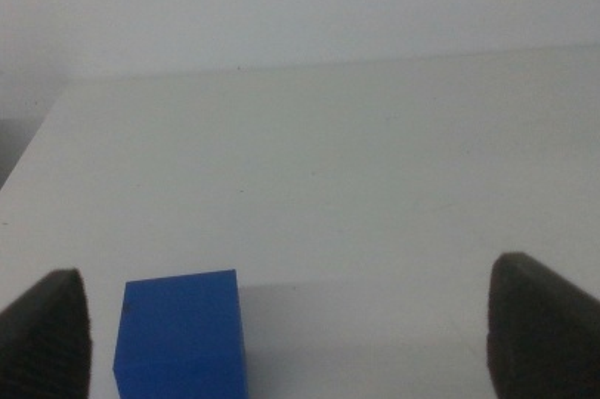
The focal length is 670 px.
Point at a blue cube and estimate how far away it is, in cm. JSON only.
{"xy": [178, 352], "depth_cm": 27.2}
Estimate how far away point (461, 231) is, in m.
0.41
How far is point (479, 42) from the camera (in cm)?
64.3
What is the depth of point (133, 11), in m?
0.63
